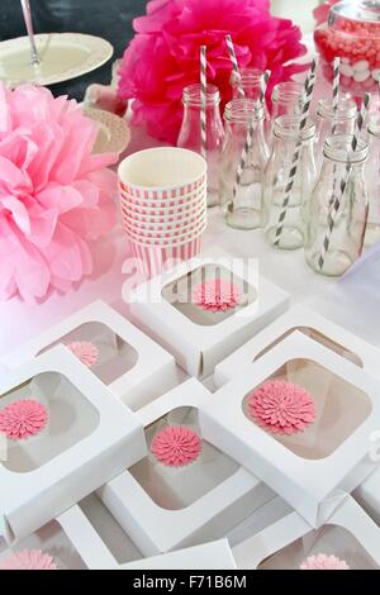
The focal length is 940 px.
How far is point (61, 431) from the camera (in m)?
0.756
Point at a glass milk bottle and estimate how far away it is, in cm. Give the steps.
Location: (346, 213)
Edge pixels: (329, 275), (347, 136)
Span in the image = √((347 − 329)² + (275 − 136)²) = 140 px
True span ≈ 13.8 cm
Depth = focal length × true span ÷ span in the image = 940 × 13.8 ÷ 140 = 92.7 cm
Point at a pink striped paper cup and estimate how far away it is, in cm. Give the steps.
Location: (162, 176)
Edge pixels: (119, 180), (205, 171)
Span in the image = √((205 − 119)² + (180 − 171)²) = 86 px
True span ≈ 8.5 cm
Depth = focal length × true span ÷ span in the image = 940 × 8.5 ÷ 86 = 92.9 cm
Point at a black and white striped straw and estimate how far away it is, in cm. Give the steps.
Location: (297, 148)
Edge pixels: (276, 244), (316, 60)
Span in the image = √((316 − 276)² + (244 − 60)²) = 188 px
True span ≈ 18.4 cm
Depth = focal length × true span ÷ span in the image = 940 × 18.4 ÷ 188 = 92.0 cm
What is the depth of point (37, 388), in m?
0.784
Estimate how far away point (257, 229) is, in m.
0.994
